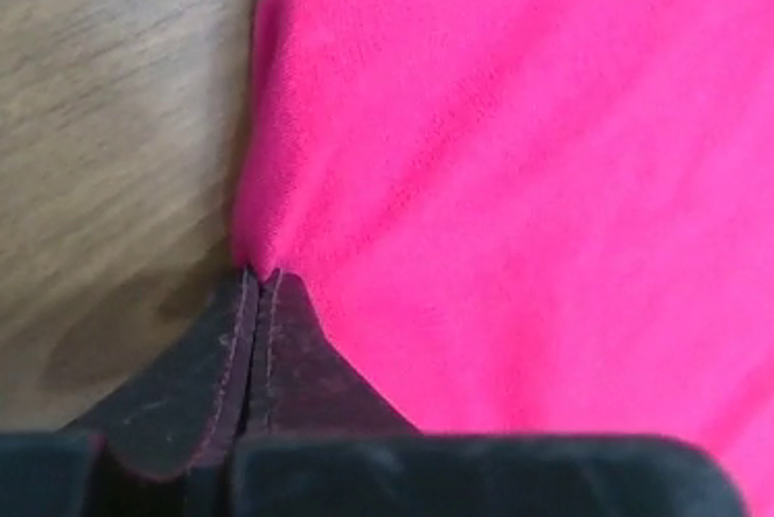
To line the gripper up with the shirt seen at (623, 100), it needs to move 7.8 cm to the right.
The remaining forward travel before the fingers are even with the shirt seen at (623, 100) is 4.6 cm.
